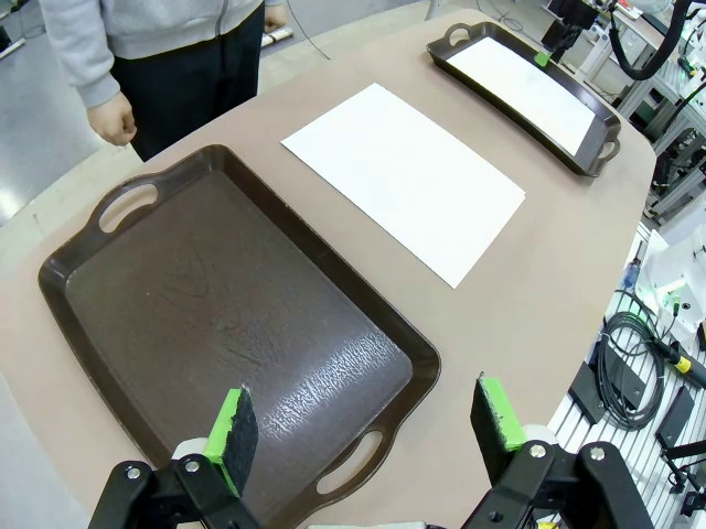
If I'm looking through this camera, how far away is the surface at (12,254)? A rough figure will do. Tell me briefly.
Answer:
Looks like 121 centimeters.
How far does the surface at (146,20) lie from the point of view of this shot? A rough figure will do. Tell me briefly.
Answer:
Roughly 46 centimeters from the viewpoint.
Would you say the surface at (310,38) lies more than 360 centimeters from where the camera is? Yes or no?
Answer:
no
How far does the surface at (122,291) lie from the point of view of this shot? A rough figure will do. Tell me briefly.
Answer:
39 centimeters, roughly.
